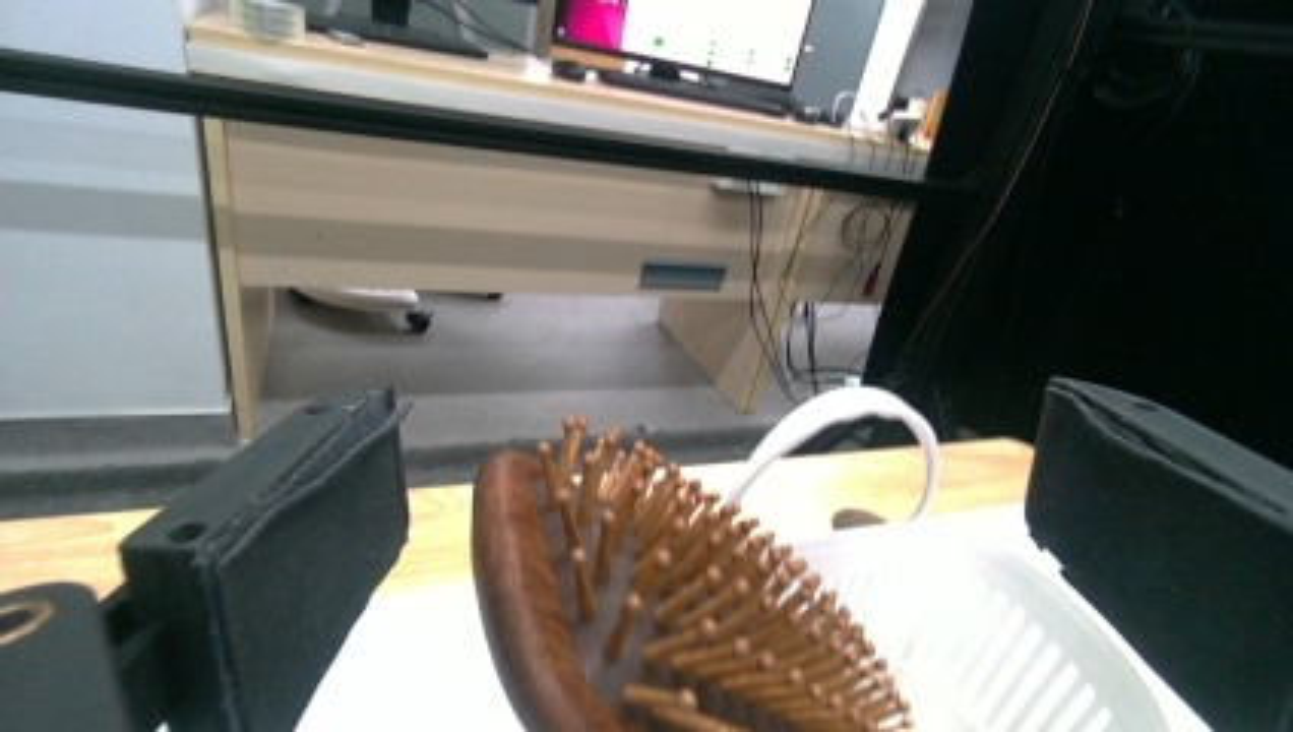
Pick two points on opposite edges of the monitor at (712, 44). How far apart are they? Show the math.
Actual span ≈ 60.7 cm
Edges: (553, 44), (800, 44)
Apparent span = 800 − 553 = 247 px
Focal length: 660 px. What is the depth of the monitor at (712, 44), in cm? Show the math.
Distance from the camera = focal length × actual span / apparent span = 660 × 60.7 / 247 = 162.2 cm
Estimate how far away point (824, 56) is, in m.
4.457
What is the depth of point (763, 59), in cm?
162.6
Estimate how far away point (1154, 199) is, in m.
1.204
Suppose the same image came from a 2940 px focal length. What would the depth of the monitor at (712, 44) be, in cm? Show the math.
Distance from the camera = focal length × actual span / apparent span = 2940 × 60.7 / 247 = 722.5 cm
